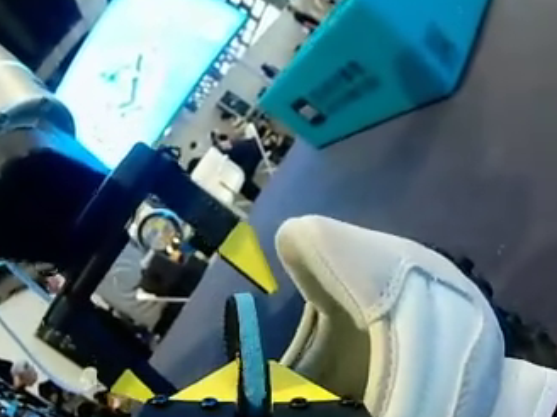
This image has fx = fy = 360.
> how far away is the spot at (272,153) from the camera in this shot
473.1 cm
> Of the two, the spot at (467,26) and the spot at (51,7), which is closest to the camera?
The spot at (467,26)
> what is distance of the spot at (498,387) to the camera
9.6 cm
